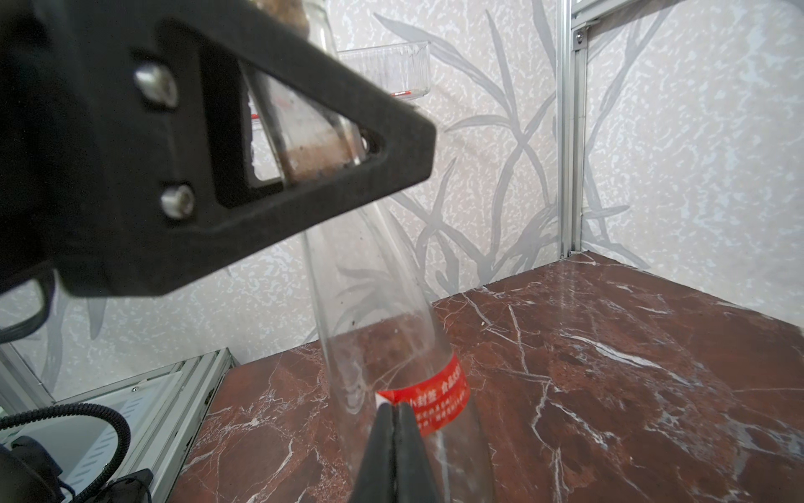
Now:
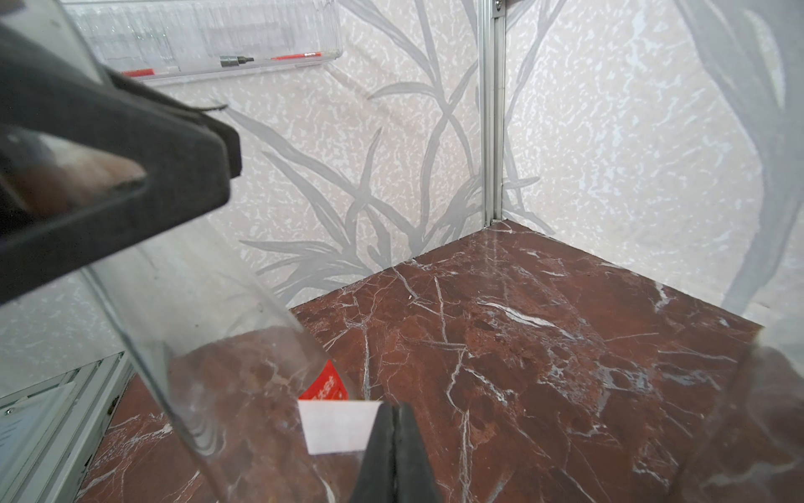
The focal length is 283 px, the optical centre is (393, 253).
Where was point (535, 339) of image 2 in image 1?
[637, 380]
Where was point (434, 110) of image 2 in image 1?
[508, 140]
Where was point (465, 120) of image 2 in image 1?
[540, 149]
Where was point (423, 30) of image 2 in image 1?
[501, 68]
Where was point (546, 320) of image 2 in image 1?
[649, 360]
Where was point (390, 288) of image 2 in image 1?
[460, 313]
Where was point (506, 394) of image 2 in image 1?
[606, 436]
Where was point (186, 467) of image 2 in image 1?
[272, 460]
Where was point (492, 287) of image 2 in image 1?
[577, 320]
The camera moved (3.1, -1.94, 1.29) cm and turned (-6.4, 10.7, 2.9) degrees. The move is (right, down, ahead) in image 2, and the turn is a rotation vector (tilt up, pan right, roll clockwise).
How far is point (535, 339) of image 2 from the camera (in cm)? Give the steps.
Match in image 1: (637, 380)
Lens distortion: small, but non-square pixels can throw off triangulation
Estimated depth ≈ 34.1 cm
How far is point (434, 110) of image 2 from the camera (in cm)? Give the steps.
Match in image 1: (508, 140)
Lens distortion: small, but non-square pixels can throw off triangulation
Estimated depth ≈ 53.3 cm
